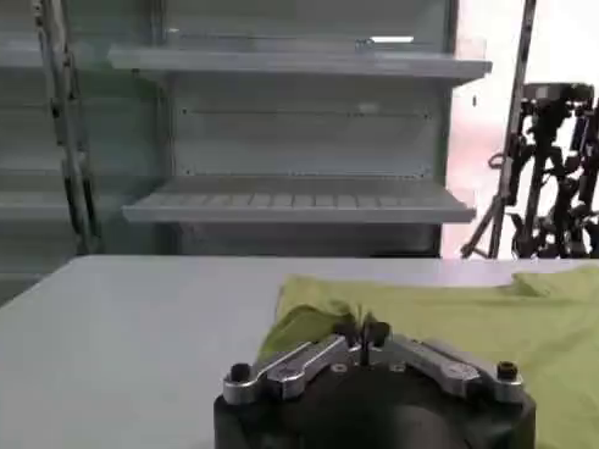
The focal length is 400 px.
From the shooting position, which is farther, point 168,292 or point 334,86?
point 334,86

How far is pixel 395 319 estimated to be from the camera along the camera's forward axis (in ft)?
1.345

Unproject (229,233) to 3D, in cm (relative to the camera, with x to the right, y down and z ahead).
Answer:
(-23.3, 3.2, 140.5)

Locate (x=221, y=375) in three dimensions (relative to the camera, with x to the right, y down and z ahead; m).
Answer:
(-0.063, 0.124, 0.335)

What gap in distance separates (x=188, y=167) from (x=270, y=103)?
1.134 feet

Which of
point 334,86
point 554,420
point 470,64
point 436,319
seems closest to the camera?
point 554,420

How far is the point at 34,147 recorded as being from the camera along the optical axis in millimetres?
1390

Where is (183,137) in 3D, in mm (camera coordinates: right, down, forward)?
(-373, -283, 1352)

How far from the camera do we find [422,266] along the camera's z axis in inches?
21.06

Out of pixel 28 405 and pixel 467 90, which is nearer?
pixel 28 405

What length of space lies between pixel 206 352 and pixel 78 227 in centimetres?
73.5

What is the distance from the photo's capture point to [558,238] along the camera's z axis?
1107mm

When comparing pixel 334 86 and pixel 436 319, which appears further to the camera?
pixel 334 86

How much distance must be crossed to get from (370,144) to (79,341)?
3.638 ft

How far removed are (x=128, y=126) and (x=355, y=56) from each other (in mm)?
621

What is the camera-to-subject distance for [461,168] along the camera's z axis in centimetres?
138.3

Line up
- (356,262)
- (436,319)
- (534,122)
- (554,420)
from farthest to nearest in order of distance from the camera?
(534,122), (356,262), (436,319), (554,420)

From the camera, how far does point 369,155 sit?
134.5 centimetres

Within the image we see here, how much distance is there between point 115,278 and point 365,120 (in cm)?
100.1

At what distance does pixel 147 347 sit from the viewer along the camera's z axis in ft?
1.233

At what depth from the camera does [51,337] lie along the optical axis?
396 millimetres

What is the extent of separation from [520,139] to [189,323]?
1.137 metres

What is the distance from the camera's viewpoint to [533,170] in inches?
43.87
